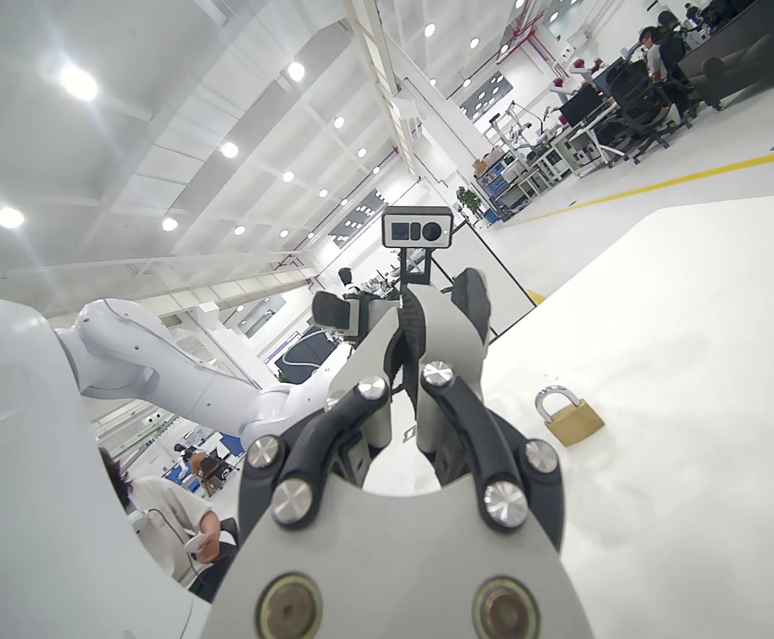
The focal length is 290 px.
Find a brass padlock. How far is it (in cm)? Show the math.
Pixel: (571, 425)
Edges: (548, 428), (582, 399)
Span in the image = √((582 - 548)² + (428 - 399)²) = 45 px
Real span ≈ 4.3 cm
Depth = focal length × real span / span in the image = 290 × 4.3 / 45 = 27.7 cm
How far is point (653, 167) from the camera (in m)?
2.861
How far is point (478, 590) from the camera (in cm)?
4.6
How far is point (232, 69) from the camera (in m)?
2.584
